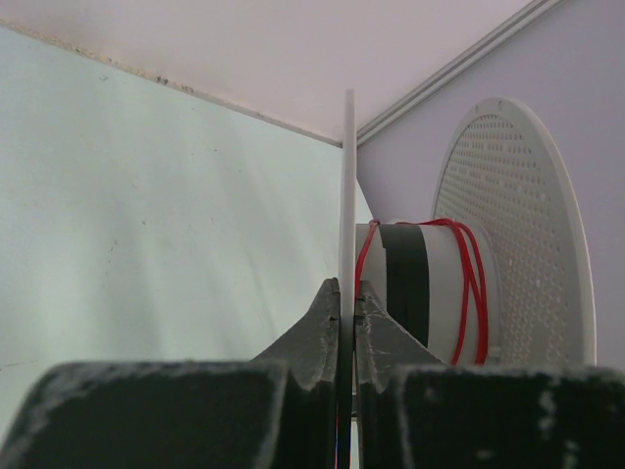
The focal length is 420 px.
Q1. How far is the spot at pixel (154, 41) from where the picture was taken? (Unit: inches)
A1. approximately 25.3 in

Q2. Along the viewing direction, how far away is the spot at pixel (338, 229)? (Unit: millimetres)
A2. approximately 866 mm

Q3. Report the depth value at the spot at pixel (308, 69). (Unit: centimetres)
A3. approximately 78.8 cm

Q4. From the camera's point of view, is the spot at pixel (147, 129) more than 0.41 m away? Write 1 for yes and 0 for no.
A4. 1

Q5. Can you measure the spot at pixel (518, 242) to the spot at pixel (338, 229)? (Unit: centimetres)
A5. approximately 72.7 cm

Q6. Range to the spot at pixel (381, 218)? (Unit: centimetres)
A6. approximately 104.6 cm

